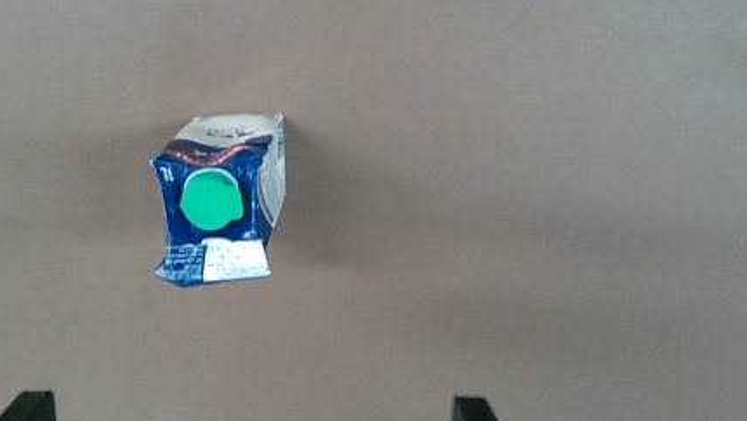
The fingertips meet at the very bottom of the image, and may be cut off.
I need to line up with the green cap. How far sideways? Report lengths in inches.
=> left by 1.6 in
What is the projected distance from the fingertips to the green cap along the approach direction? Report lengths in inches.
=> around 8.3 in
